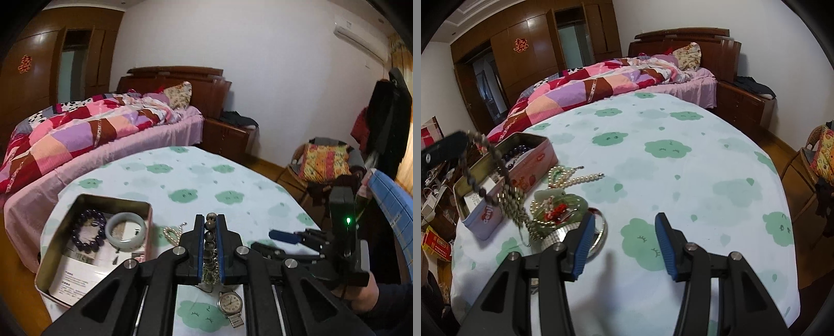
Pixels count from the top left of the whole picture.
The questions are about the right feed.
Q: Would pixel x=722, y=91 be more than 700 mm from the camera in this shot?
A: yes
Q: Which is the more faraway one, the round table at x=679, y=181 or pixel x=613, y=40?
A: pixel x=613, y=40
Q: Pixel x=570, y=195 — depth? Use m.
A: 0.177 m
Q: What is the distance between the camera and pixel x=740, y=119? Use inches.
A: 41.7 in
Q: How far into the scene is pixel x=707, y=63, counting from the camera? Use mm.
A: 1138 mm
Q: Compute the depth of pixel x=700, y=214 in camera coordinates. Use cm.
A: 14.6 cm
